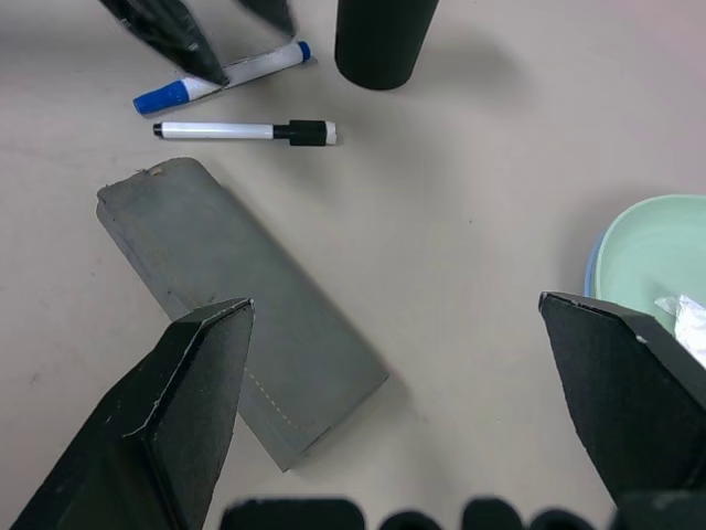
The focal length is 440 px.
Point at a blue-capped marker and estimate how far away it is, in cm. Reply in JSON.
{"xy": [188, 88], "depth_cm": 28.4}
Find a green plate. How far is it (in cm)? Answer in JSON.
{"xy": [651, 260], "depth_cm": 25.5}
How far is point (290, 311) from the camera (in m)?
0.208
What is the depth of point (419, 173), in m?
0.282
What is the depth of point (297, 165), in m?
0.273
